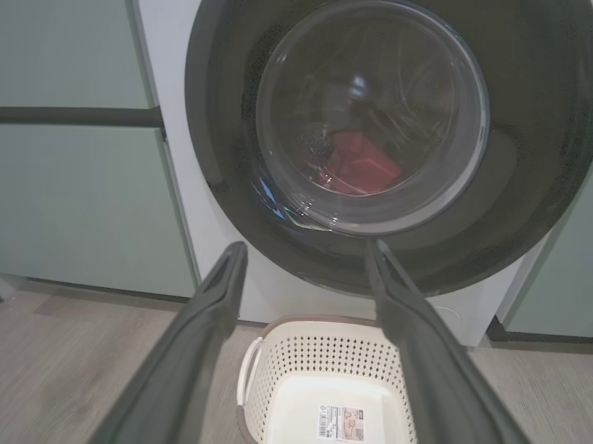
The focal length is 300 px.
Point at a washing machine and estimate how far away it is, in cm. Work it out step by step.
Position in the image: (378, 119)
Edge pixels: (173, 172), (585, 172)
Span in the image = 585 - 173 = 412 px
True span ~ 54.8 cm
Depth = focal length * true span / span in the image = 300 * 54.8 / 412 = 39.9 cm
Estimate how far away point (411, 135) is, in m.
0.441
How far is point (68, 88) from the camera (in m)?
0.445
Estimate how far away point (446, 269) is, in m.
0.435
